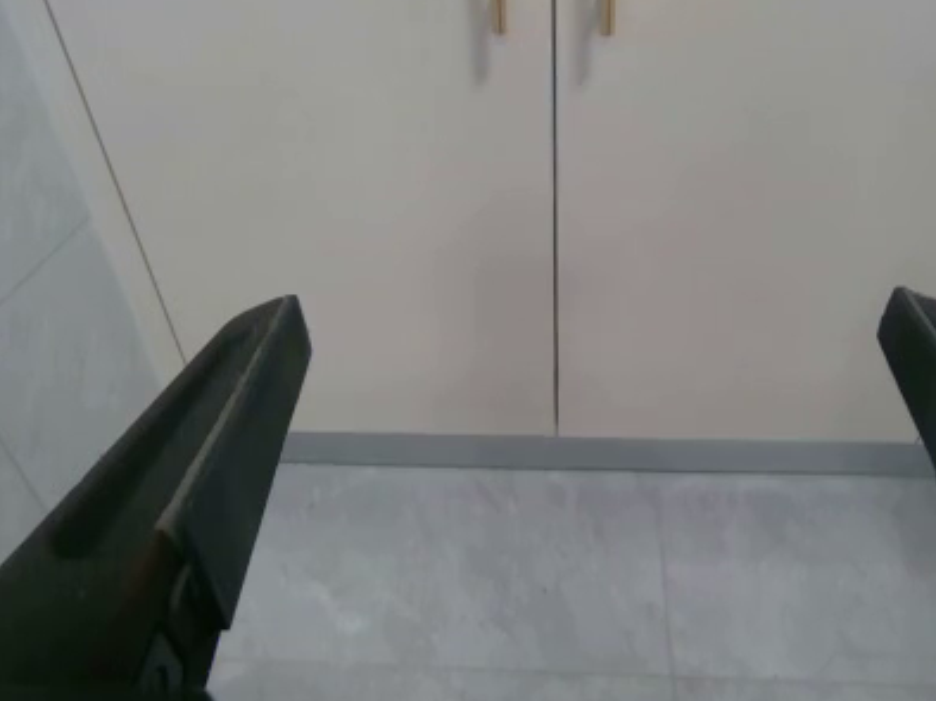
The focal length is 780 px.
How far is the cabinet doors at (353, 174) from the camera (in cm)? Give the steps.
True span ≈ 39.6 cm
Edge pixels: (115, 174), (552, 174)
Apparent span = 552 - 115 = 437 px
Depth = focal length × true span / apparent span = 780 × 39.6 / 437 = 70.7 cm
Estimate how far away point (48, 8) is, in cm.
60.7
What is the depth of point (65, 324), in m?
0.691
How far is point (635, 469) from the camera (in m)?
1.033
